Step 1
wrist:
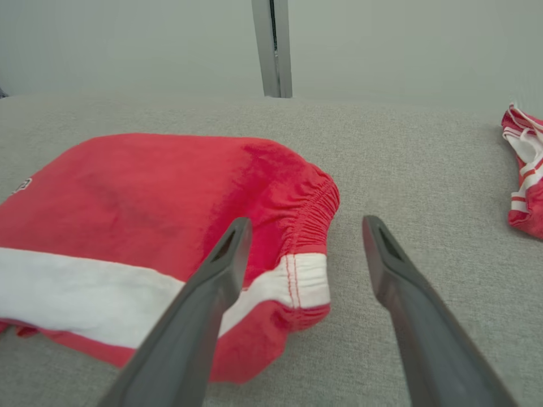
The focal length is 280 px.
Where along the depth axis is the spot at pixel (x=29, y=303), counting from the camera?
Approximately 147 mm
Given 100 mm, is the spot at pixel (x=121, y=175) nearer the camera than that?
No
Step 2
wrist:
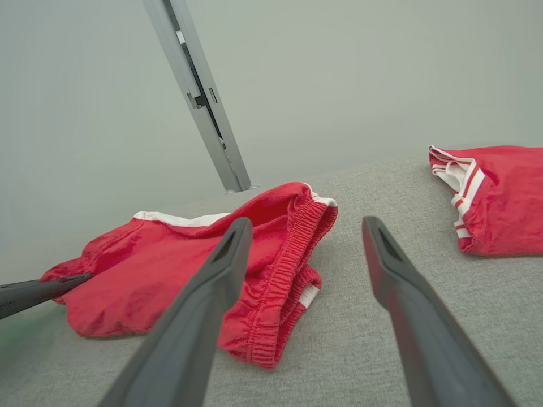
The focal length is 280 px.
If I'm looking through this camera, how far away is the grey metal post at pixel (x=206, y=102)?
Approximately 683 mm
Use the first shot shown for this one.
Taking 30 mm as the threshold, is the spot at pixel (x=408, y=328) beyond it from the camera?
Yes
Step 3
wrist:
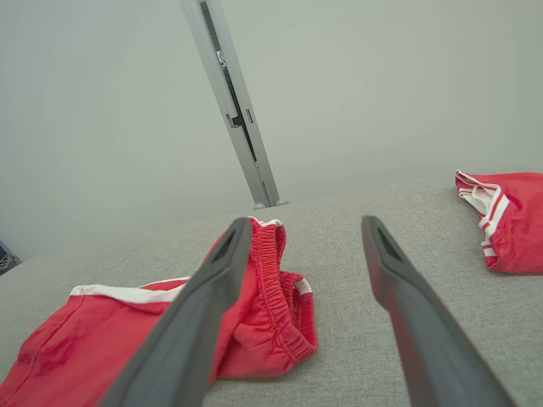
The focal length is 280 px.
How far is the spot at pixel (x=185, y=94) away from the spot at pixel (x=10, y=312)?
Approximately 548 mm
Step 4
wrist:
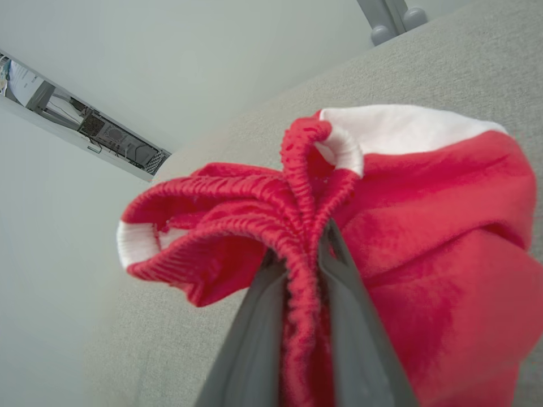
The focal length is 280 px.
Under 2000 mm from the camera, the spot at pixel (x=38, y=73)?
Yes
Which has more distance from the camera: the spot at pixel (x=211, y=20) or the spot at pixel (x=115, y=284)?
The spot at pixel (x=211, y=20)
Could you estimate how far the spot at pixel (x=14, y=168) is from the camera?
Approximately 784 mm
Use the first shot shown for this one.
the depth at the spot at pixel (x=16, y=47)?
Approximately 863 mm
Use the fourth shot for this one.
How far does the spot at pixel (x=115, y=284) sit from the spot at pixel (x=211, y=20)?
Approximately 588 mm
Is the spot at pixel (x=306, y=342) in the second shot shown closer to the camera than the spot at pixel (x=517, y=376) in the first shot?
No
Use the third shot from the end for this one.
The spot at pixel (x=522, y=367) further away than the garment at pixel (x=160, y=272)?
No
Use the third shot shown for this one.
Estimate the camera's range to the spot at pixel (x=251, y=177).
Approximately 800 mm
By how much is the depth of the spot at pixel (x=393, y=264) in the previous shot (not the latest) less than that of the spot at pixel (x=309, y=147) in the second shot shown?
626 mm
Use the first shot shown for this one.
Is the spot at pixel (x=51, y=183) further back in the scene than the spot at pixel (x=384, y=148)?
No
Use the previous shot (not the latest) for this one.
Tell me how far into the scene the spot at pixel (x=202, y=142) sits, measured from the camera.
Approximately 769 mm
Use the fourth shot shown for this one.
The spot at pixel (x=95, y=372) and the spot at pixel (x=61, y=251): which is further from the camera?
The spot at pixel (x=61, y=251)
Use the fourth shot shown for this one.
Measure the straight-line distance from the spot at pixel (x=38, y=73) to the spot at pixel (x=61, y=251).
Approximately 619 mm
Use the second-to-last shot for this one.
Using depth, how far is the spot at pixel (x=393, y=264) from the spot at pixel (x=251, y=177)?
Approximately 730 mm
